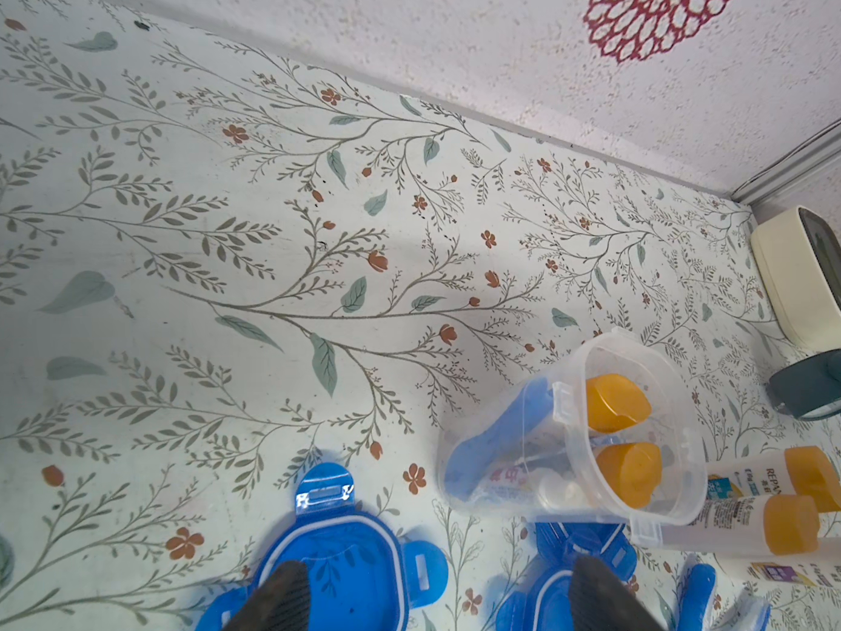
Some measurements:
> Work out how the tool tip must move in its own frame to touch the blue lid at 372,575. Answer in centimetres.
4.5cm left, 12.3cm down and 8.9cm forward
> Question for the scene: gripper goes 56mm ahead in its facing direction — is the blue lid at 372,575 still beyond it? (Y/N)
Y
